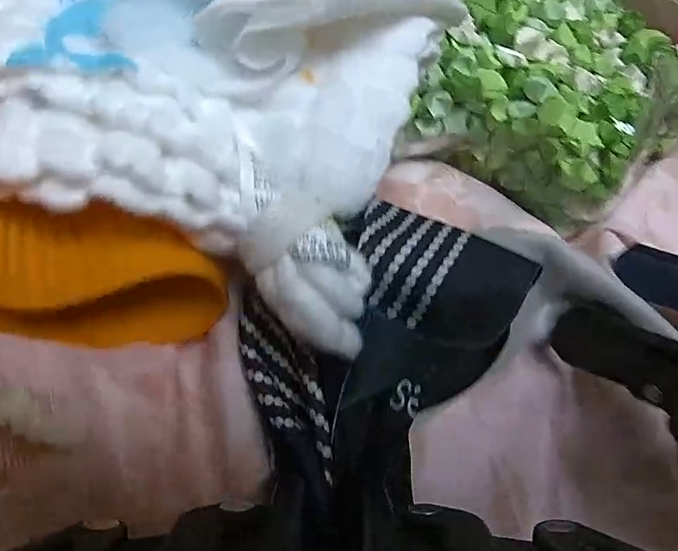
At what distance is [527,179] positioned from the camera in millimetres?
218

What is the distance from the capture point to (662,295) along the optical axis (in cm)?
16.9

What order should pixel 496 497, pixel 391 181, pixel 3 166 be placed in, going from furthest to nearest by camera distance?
1. pixel 391 181
2. pixel 496 497
3. pixel 3 166

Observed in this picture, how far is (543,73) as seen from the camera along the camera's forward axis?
0.211m

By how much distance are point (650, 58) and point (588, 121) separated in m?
0.052

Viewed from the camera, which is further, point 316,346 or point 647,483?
point 647,483

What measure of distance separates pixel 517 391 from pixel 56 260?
0.438 feet

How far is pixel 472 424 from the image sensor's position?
17.4cm

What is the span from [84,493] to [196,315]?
0.180 feet

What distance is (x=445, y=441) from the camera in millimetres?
171

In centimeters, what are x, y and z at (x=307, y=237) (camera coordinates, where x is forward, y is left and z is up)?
(13.2, 0.7, 0.8)

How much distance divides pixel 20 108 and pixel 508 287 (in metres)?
0.122

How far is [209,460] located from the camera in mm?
153

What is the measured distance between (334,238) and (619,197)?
0.452 feet

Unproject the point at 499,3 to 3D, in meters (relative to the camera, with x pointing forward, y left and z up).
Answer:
(0.221, -0.062, 0.106)

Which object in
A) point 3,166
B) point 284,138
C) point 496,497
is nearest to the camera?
point 3,166

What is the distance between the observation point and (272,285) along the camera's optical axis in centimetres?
13.4

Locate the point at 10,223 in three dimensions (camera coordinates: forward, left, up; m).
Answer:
(0.127, 0.073, 0.013)

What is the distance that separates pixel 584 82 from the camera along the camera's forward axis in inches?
8.26

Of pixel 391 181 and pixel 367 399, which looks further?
pixel 391 181

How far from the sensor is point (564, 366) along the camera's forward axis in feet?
0.618

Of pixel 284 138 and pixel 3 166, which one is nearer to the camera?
pixel 3 166

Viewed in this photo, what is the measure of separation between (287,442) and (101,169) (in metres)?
0.072
